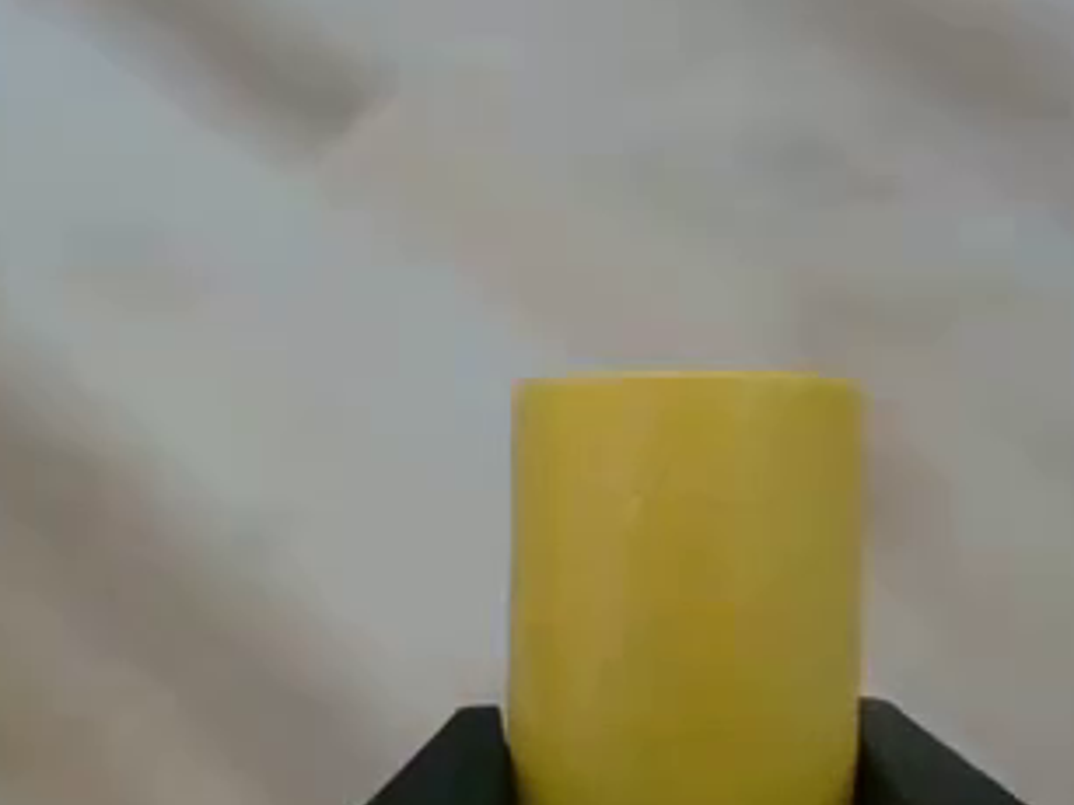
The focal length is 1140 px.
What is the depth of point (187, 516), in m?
0.278
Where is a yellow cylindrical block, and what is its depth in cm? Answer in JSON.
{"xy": [687, 502], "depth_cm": 8.6}
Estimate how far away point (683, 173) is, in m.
0.301
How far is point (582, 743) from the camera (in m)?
0.090
